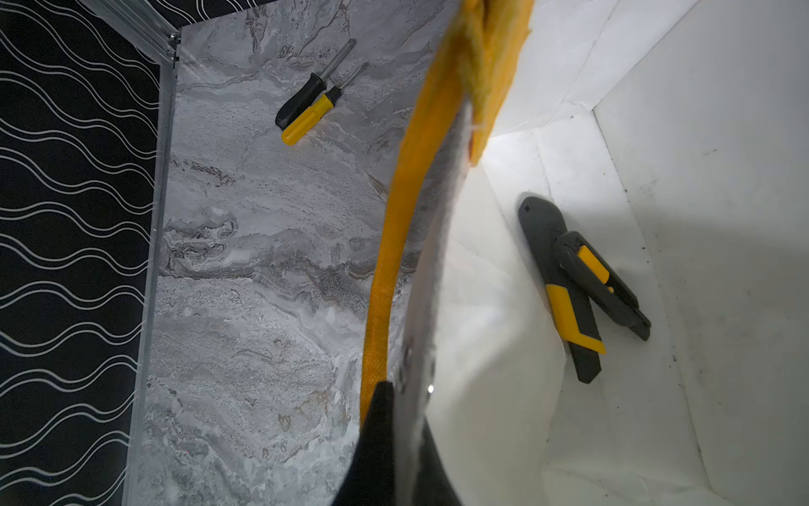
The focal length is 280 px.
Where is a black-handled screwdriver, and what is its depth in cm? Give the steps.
Location: (307, 93)
Edges: (278, 126), (355, 39)
Size in the image = sqrt((355 - 278)^2 + (126 - 39)^2) = 116 px
True size ≈ 14.6 cm
Depth = focal length * true size / size in the image = 280 * 14.6 / 116 = 35.2 cm
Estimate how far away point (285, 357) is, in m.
0.307
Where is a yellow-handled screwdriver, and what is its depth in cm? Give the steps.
Location: (307, 120)
Edges: (284, 142), (367, 62)
Size in the image = sqrt((367 - 284)^2 + (142 - 62)^2) = 115 px
True size ≈ 14.0 cm
Depth = focal length * true size / size in the image = 280 * 14.0 / 115 = 34.1 cm
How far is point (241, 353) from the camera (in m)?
0.318
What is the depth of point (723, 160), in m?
0.180
